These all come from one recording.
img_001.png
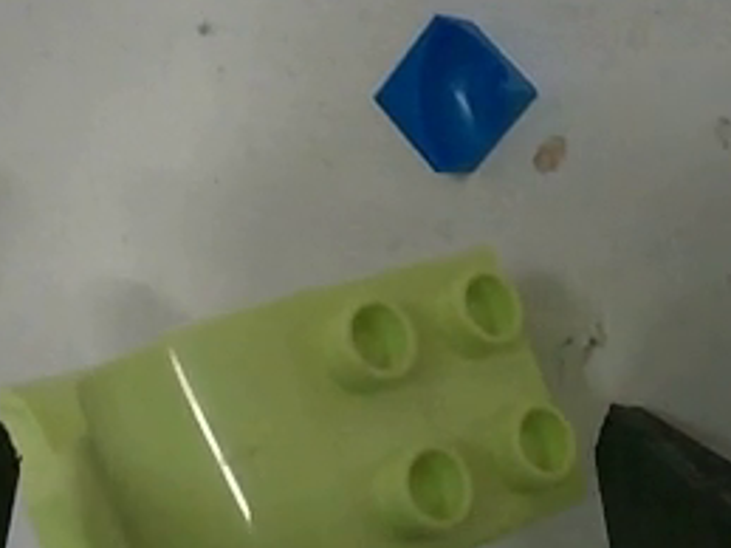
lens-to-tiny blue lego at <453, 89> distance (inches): 6.2
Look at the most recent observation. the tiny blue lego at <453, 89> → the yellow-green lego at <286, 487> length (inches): 2.7
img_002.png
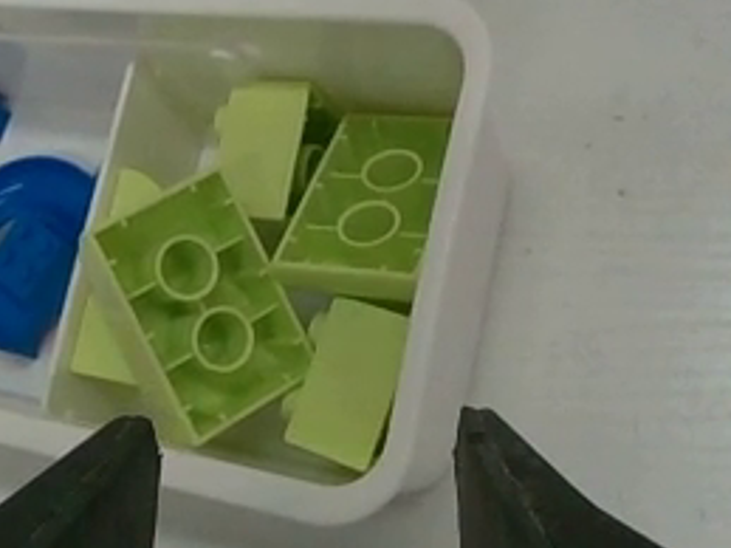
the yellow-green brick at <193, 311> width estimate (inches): 1.3
